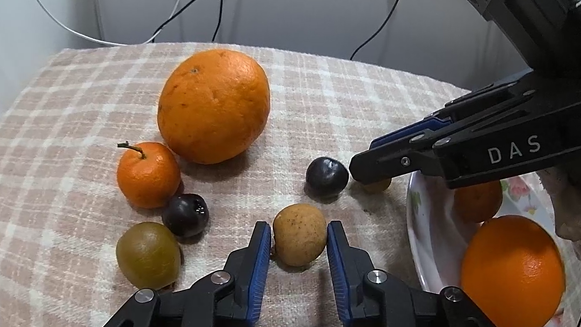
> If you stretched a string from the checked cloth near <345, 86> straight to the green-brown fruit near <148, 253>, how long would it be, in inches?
about 9 inches
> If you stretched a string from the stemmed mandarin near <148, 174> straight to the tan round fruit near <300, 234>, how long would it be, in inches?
about 3 inches
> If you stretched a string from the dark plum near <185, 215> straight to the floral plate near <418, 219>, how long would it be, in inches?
about 5 inches
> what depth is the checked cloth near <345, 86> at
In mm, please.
about 250 millimetres
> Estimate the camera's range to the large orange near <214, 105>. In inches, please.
about 5 inches
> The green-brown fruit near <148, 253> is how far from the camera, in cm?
about 9 centimetres
